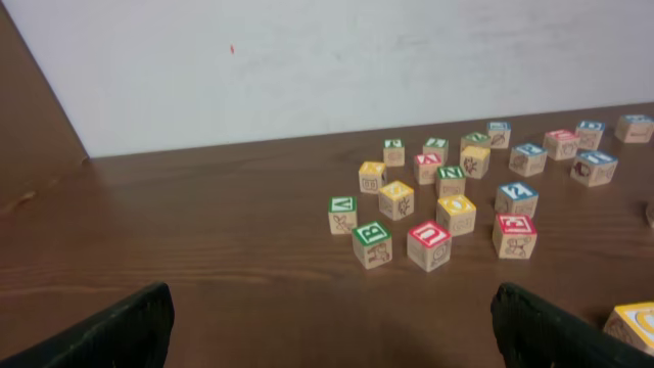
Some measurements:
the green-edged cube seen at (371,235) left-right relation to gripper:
right
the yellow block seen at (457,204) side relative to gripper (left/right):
right
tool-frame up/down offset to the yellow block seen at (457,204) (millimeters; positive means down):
98
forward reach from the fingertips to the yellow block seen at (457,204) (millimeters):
229
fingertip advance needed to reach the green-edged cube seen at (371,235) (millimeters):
194
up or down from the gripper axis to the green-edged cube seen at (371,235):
down
